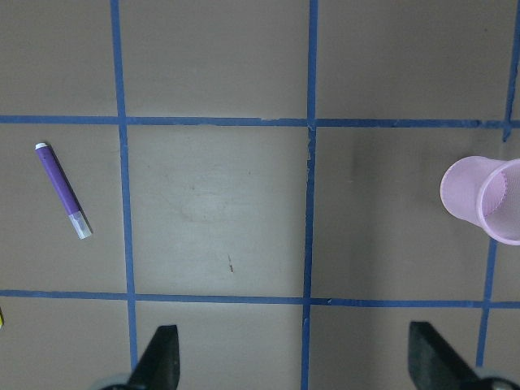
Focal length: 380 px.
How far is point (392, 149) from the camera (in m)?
0.474
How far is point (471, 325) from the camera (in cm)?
51.0
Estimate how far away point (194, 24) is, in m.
0.456
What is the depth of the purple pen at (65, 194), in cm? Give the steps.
Real size ≈ 13.3 cm
Opposite edges: (39, 143), (87, 236)
Size in pixels = √((87 - 39)² + (236 - 143)²) = 105 px
Distance from the camera = focal length · real size / size in pixels = 380 · 13.3 / 105 = 48.1 cm
